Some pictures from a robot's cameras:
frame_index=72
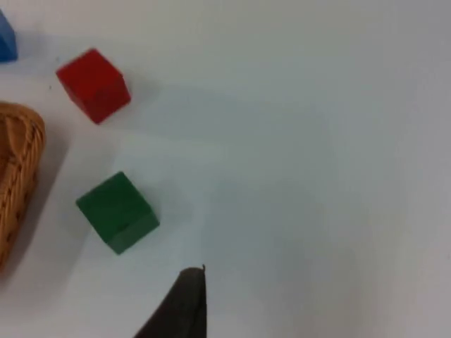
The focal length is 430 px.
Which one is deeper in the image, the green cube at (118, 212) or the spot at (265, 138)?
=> the spot at (265, 138)
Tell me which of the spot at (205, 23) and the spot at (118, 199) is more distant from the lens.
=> the spot at (205, 23)
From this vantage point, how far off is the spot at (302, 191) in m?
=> 0.430m
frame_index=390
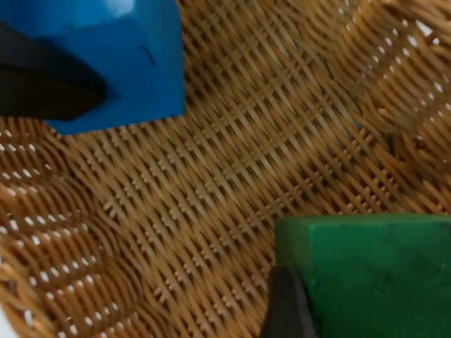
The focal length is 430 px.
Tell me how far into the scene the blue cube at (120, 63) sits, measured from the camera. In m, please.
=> 0.126m
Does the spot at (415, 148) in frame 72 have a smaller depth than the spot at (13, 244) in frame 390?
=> no
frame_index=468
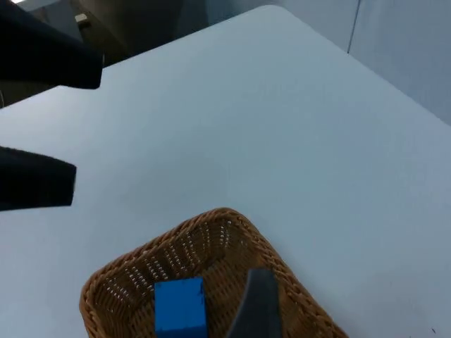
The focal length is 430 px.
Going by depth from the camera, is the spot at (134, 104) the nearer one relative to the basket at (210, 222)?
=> no
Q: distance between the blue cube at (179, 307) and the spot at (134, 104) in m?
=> 0.377m
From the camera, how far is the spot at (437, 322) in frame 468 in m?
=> 0.462m
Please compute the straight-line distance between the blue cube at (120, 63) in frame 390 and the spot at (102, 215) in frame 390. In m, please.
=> 0.102m
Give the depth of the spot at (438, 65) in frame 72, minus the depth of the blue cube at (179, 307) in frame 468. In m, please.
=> 0.084m
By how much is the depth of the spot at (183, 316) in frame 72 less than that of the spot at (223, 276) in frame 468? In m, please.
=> 0.401m
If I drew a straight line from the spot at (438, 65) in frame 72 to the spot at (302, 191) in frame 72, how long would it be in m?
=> 0.234m
